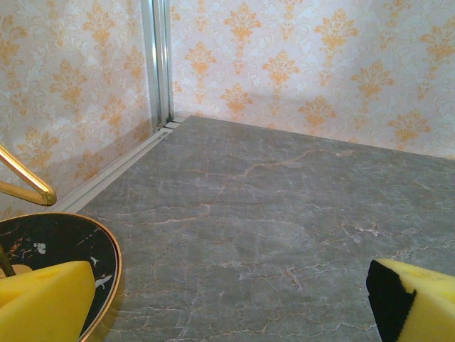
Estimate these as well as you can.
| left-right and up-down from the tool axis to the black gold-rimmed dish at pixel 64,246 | Left: 5 inches / down: 3 inches. |
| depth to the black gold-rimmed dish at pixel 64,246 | 9 inches. |
